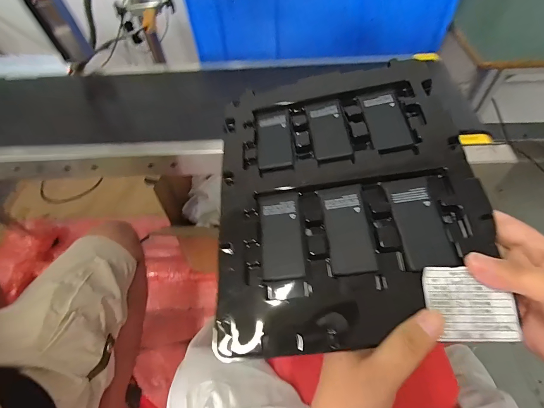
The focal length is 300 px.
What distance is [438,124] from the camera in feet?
0.888

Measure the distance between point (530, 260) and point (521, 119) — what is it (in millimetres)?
1626

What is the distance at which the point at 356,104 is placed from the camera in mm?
309

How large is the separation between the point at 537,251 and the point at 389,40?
61.7 cm

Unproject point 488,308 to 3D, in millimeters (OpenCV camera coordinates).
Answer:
(152, 74, 210)

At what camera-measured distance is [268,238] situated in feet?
0.826

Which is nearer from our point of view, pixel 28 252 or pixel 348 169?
pixel 348 169

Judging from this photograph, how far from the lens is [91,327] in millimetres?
501

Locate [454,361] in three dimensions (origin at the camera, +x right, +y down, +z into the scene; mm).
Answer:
(442, 381, 723)

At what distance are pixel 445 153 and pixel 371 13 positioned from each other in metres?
0.527

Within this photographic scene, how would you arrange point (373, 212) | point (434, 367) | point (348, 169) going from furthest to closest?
point (434, 367) > point (348, 169) > point (373, 212)

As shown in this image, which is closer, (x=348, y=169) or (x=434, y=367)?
(x=348, y=169)

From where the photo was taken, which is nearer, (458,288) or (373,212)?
(458,288)

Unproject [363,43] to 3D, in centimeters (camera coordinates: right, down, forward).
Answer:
(21.0, -36.8, 68.8)

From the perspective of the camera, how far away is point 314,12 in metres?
0.637

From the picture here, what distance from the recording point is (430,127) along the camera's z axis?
0.895 feet

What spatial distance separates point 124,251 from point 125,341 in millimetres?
183

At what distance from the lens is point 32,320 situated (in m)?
0.454

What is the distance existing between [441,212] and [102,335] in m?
0.553

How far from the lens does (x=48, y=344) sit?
44.3cm

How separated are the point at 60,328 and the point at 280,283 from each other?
1.398 ft

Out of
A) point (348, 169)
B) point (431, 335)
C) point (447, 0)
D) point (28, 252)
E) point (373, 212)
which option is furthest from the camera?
point (28, 252)

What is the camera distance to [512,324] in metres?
0.207
